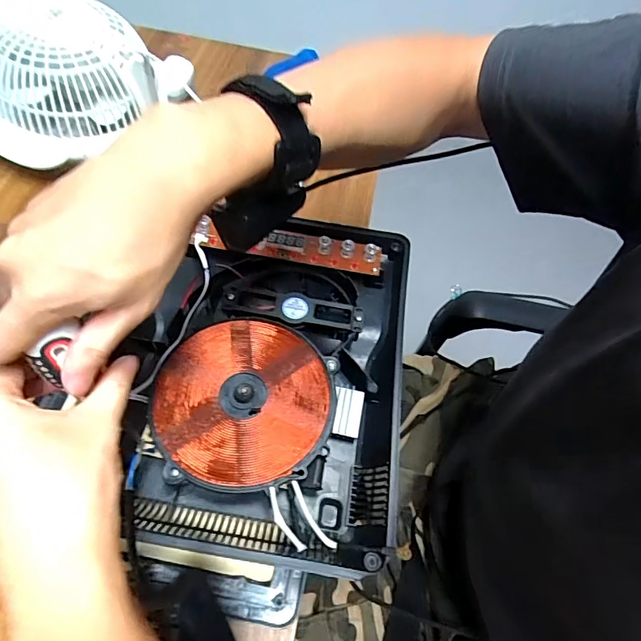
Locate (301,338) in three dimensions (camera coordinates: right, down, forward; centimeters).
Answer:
(-1.9, 1.7, 42.8)

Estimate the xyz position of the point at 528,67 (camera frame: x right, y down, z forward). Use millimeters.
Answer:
(137, -166, 293)

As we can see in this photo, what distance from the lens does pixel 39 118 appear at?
53.2 cm

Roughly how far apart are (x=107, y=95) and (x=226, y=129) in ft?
1.370

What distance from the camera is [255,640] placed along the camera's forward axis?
1.127ft

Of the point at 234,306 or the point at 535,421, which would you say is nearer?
the point at 535,421

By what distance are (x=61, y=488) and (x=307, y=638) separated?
389mm

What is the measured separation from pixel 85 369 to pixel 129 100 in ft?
1.523

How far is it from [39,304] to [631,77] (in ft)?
1.139

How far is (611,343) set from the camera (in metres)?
0.278

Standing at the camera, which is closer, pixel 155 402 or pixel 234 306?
pixel 155 402

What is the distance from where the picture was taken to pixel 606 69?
26.9 cm

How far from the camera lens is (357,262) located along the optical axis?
18.85 inches

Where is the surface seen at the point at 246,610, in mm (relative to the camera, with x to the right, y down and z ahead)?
(-58, 229, 352)

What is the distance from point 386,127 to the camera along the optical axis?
0.299 metres

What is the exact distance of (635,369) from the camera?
25.7 centimetres

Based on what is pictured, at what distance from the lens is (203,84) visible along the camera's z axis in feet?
2.433

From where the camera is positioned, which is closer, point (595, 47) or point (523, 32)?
point (595, 47)

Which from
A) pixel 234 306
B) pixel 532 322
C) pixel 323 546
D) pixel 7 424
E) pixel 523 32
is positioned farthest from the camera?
pixel 532 322

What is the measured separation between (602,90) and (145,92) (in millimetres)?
526

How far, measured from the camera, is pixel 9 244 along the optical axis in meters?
0.212

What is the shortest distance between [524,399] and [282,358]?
8.37 inches

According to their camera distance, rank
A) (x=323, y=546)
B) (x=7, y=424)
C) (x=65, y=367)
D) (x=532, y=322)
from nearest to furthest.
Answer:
(x=7, y=424) < (x=65, y=367) < (x=323, y=546) < (x=532, y=322)
